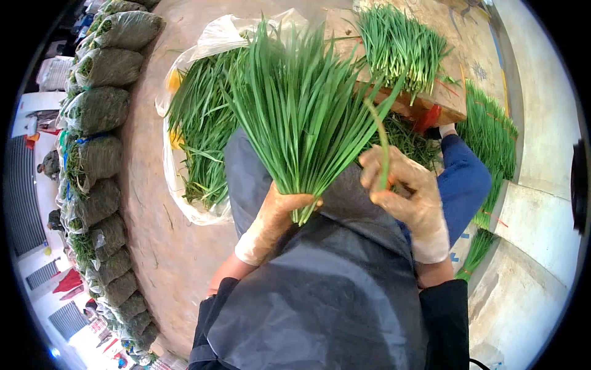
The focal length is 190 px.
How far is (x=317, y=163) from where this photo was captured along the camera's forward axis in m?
0.295

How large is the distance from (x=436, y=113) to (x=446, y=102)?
0.055 meters

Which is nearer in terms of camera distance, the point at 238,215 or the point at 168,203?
the point at 238,215

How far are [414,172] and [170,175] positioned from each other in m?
0.603

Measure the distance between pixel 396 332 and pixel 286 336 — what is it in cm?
13.4

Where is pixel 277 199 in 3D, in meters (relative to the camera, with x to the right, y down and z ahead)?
(-0.033, 0.019, 0.298)

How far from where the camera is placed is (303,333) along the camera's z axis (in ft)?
0.539

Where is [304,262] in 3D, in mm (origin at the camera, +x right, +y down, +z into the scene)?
(11, 126, 300)

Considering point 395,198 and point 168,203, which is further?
point 168,203

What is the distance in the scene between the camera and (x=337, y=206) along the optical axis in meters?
0.401

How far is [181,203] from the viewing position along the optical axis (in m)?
0.503

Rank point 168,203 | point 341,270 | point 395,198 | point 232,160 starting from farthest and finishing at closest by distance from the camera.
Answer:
point 168,203 > point 232,160 > point 341,270 > point 395,198

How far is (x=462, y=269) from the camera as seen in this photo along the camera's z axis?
68.6 centimetres

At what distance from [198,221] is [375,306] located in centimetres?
49.5

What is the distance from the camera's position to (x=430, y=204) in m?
0.167

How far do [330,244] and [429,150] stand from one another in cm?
70.2

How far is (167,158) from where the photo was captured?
1.563 ft

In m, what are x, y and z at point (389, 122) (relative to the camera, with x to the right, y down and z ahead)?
(0.342, -0.242, 0.618)

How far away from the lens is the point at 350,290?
22.8 cm

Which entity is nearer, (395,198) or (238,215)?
(395,198)

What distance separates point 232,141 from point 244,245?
9.16 inches

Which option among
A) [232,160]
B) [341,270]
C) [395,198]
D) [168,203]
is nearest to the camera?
[395,198]

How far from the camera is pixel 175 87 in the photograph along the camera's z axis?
433 mm
